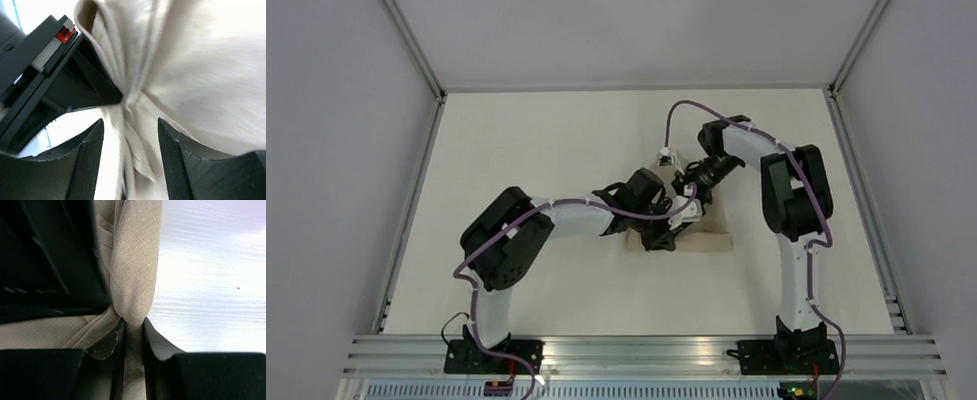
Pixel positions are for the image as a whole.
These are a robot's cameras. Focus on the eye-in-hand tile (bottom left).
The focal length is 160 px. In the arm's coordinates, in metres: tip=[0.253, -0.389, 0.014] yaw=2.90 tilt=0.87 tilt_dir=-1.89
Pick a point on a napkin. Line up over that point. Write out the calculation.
Napkin: pixel (135, 262)
Spot straight below the gripper: (133, 321)
Offset right in the picture ≈ -0.001 m
Offset up in the picture ≈ 0.049 m
Picture right, in the arm's axes = (cos(yaw), sin(yaw)) = (cos(2.90), sin(2.90)) = (-0.971, 0.239)
Picture up, in the arm's axes = (-sin(yaw), cos(yaw)) = (-0.239, -0.971)
Move = offset right × picture right + offset up × picture up = -0.001 × (-0.971, 0.239) + 0.049 × (-0.239, -0.971) = (-0.011, -0.048) m
Goal = tip + move = (0.253, -0.389) + (-0.011, -0.048) = (0.242, -0.437) m
Distance to move = √((-0.011)² + (-0.048)²) = 0.049 m
Lined up to begin with (within 0.02 m)? 0.049 ≥ 0.02, so no
